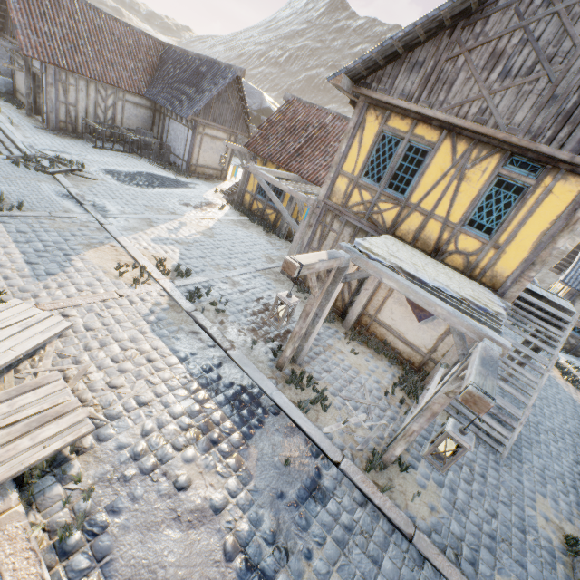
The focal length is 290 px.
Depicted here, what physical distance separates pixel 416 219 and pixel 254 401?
6.04 m

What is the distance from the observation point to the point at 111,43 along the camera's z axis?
1591 cm

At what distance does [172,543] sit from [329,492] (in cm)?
237

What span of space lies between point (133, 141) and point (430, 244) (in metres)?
16.7

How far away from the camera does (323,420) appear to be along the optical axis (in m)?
5.81

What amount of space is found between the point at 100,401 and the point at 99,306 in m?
2.40

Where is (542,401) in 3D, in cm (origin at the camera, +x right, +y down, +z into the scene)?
(854, 379, 981)

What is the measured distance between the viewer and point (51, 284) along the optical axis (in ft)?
20.3

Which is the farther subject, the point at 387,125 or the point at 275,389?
the point at 387,125

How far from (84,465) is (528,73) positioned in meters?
10.1

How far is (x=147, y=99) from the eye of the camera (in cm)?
1716

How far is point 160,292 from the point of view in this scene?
729cm

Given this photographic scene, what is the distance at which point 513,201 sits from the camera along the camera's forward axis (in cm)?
641

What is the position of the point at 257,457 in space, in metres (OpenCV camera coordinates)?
(-0.52, 2.71, 4.70)

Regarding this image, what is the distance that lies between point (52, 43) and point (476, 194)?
63.5 ft

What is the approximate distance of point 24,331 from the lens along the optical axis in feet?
16.2

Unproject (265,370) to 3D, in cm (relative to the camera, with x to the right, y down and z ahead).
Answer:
(-53, 176, 638)

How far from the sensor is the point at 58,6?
46.4ft

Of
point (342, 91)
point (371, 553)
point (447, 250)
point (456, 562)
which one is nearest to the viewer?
point (371, 553)

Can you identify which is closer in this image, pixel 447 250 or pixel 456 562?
pixel 456 562

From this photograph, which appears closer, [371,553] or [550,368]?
[371,553]

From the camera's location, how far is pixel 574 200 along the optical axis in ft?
19.1

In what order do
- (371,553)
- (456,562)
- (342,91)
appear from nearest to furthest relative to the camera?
(371,553)
(456,562)
(342,91)
